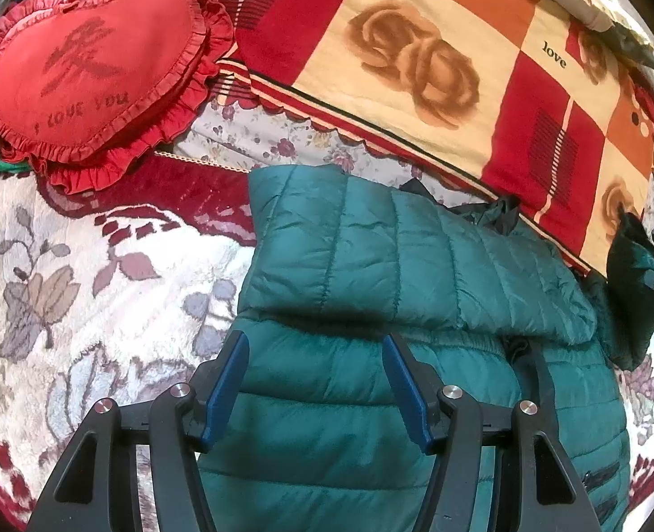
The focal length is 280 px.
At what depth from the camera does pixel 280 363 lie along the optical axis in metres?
0.14

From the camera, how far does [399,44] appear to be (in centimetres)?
27.4

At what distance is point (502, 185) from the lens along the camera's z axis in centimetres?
31.9

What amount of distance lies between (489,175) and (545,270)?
14.6cm

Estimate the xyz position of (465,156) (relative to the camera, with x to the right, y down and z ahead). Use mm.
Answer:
(181, -143, 309)

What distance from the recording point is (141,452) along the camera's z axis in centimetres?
10.6

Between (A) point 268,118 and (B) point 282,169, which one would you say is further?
(A) point 268,118

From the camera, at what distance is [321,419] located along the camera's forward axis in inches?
4.96

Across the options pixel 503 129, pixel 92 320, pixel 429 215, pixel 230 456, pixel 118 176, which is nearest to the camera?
pixel 230 456

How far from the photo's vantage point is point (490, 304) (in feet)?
0.58

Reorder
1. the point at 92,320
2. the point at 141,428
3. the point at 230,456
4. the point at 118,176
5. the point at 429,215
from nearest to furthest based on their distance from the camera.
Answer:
the point at 141,428 < the point at 230,456 < the point at 92,320 < the point at 429,215 < the point at 118,176

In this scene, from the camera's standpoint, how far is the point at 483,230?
0.863ft

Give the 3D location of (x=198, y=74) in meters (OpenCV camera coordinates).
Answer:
(-0.167, -0.258, 0.275)

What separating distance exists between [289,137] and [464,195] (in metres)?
0.25

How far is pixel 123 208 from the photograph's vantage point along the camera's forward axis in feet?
0.86

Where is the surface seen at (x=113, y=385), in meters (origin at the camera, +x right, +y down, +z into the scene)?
(-0.140, 0.079, 0.130)

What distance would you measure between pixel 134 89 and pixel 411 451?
0.44m

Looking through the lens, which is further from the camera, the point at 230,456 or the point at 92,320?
the point at 92,320

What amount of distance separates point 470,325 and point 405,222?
9.6 cm

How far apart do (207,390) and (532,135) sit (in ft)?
1.60

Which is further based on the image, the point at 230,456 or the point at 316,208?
the point at 316,208

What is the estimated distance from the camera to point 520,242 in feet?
0.94

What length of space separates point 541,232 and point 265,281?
42.6cm
